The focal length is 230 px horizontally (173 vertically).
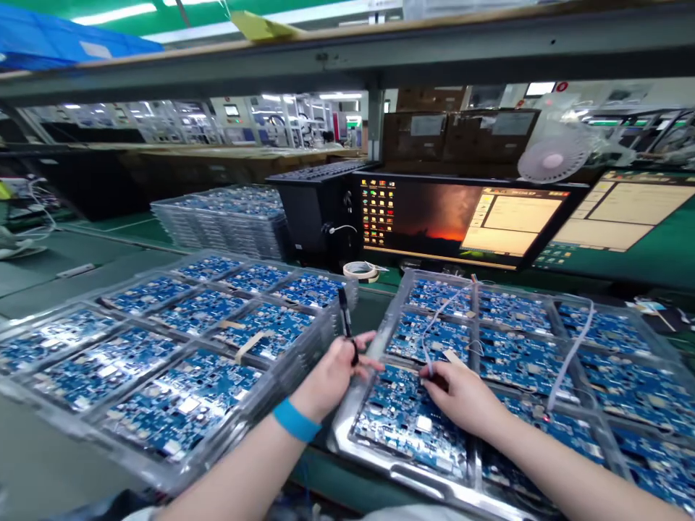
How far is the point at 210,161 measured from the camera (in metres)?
1.23

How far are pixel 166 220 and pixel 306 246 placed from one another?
54.4 centimetres

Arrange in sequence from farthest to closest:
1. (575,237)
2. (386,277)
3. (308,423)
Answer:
(386,277) → (575,237) → (308,423)

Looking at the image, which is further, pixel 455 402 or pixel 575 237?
pixel 575 237

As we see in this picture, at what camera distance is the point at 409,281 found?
1.803 feet

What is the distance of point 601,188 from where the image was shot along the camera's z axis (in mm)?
365

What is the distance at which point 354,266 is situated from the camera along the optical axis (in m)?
0.70

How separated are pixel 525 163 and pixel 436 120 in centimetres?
51.8

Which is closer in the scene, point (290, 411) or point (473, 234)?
point (290, 411)

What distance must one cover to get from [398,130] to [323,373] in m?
0.94

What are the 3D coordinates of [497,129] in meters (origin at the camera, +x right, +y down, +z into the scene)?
(0.468, -0.540, 0.667)

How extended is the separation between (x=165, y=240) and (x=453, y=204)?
1.10 m

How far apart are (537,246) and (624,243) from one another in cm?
15.7

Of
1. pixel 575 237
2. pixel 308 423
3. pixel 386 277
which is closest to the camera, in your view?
pixel 308 423

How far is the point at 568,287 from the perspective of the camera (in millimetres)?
636

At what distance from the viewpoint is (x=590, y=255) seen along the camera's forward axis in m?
0.48

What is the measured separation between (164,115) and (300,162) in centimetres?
552.8

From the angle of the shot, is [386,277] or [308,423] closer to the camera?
[308,423]

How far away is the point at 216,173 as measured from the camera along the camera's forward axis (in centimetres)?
123.9

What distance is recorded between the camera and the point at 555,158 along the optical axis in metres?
0.35

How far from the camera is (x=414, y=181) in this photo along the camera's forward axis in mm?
484

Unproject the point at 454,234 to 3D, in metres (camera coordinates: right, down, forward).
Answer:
(0.265, -0.085, 0.541)

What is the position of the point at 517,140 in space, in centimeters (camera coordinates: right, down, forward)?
(54.4, -51.0, 67.9)
